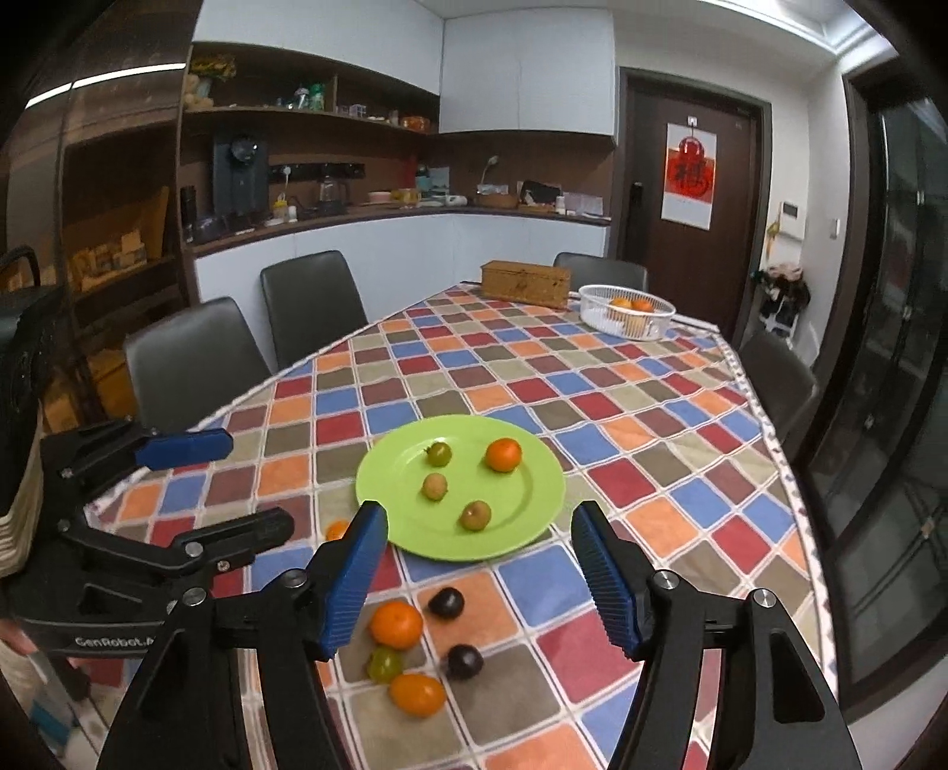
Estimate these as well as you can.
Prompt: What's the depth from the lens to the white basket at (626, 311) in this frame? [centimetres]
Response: About 75.8 centimetres.

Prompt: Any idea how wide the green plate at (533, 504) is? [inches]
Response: 8.6 inches

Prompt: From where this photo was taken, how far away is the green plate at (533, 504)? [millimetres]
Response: The green plate at (533, 504) sits about 355 millimetres away.

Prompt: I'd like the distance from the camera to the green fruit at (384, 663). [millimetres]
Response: I'd say 202 millimetres.

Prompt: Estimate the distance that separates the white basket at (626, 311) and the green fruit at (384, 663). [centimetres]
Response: Straight line: 78.8 centimetres.

